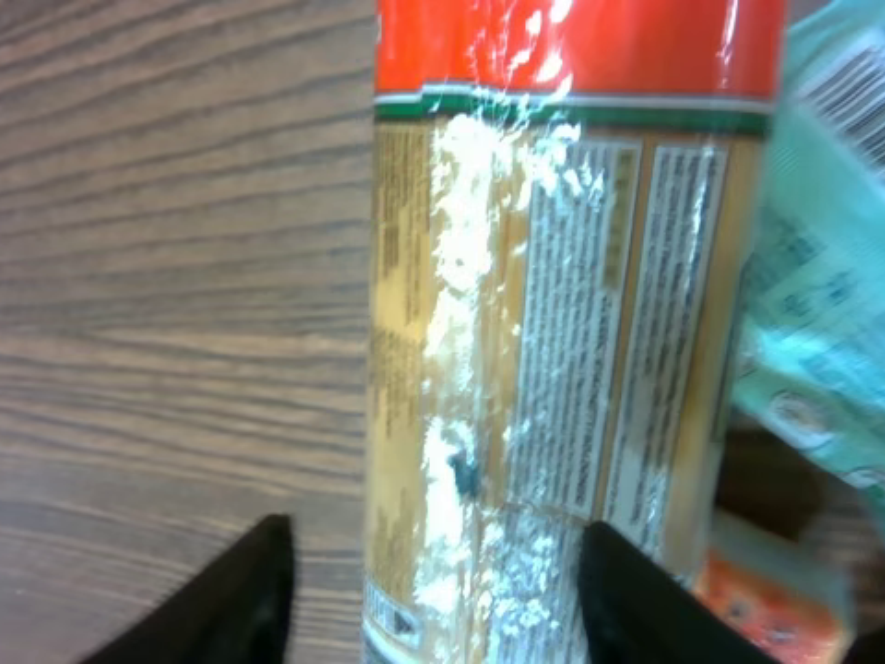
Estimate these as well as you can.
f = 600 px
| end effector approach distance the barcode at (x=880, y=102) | 4 centimetres. |
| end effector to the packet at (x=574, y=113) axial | 3 centimetres. |
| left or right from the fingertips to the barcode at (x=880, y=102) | Right. |
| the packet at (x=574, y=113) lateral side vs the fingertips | Right. |
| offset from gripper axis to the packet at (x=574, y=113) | Right: 2 centimetres, up: 6 centimetres. |
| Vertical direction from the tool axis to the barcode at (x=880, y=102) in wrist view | Up. |
